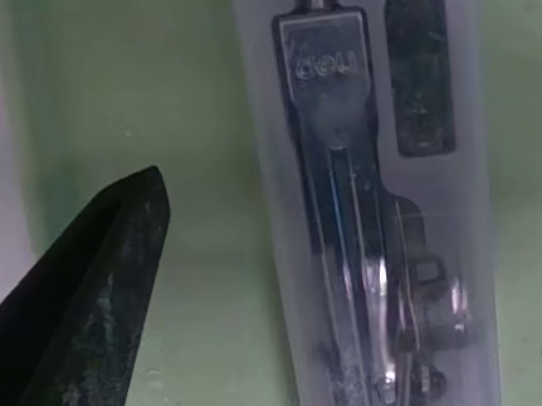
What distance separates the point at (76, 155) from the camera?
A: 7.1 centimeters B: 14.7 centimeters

B

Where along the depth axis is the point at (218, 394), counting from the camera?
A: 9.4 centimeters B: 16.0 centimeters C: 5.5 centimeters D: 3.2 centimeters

B

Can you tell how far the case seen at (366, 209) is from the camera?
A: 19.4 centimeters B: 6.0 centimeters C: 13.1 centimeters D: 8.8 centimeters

C

